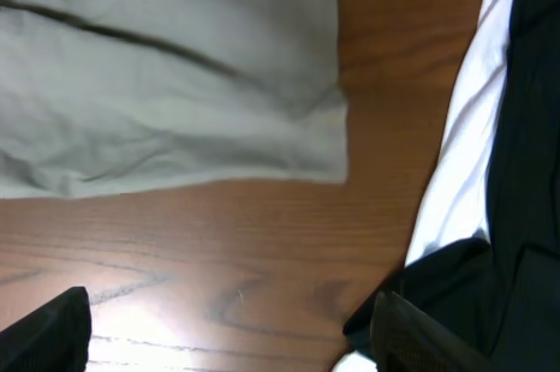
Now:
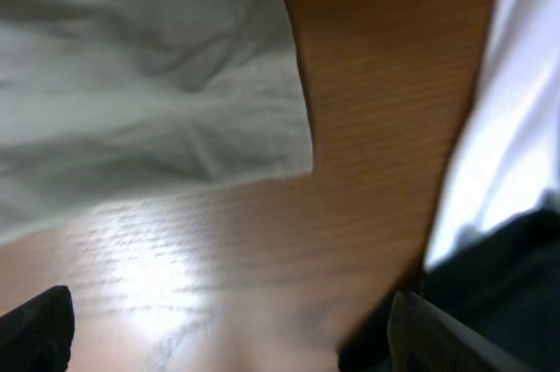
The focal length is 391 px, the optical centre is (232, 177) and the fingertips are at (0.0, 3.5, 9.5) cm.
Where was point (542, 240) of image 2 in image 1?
[474, 255]
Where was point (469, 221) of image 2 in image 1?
[432, 238]
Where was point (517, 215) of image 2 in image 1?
[460, 240]
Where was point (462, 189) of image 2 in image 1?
[428, 216]
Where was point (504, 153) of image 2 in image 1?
[453, 199]
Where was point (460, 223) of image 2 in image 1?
[427, 239]
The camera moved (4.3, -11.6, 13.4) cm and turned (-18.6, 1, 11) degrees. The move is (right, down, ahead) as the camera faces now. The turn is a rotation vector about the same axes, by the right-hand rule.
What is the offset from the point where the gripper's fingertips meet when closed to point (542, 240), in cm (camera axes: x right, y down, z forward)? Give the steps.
Same point in image 1: (474, 255)
Lens distortion: small
Corrected for the turn = (474, 255) rotated by (18.6, -1, -11) degrees = (465, 80)
Disparity in y = 80 - 240 = -160 px
Pixels from centre = 80 - 177 = -97 px
Depth = (focal length · move down - pixels from centre · move ahead) / disparity = (391 · (-11.6) - (-97) · 13.4) / (-160) = (-4535.6 - (-1299.8)) / (-160) = -3235.8 / (-160) = 20.2 cm
Right of the camera ≈ 16.3 cm
Down from the camera ≈ 3.3 cm
Offset = (right, down, depth) - fingertips = (16.3, 3.3, 20.2) - (0.0, 3.5, 9.5) = (16.3, -0.2, 10.7) cm
If I closed now, would that point be between the fingertips? no
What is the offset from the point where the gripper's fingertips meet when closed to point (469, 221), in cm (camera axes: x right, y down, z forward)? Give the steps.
Same point in image 1: (432, 238)
Lens distortion: small
Corrected for the turn = (432, 238) rotated by (18.6, -1, -11) degrees = (423, 71)
Disparity in y = 71 - 221 = -150 px
Pixels from centre = 71 - 177 = -106 px
Depth = (focal length · move down - pixels from centre · move ahead) / disparity = (391 · (-11.6) - (-106) · 13.4) / (-150) = (-4535.6 - (-1420.4)) / (-150) = -3115.2 / (-150) = 20.8 cm
Right of the camera = (x - centre x) · depth / focal length = (469 - 232) · 20.8 / 391 = 12.6 cm
Down from the camera = (y - centre y) · depth / focal length = (221 - 177) · 20.8 / 391 = 2.3 cm
Offset = (right, down, depth) - fingertips = (12.6, 2.3, 20.8) - (0.0, 3.5, 9.5) = (12.6, -1.2, 11.3) cm
If I closed now, would that point be between the fingertips? no
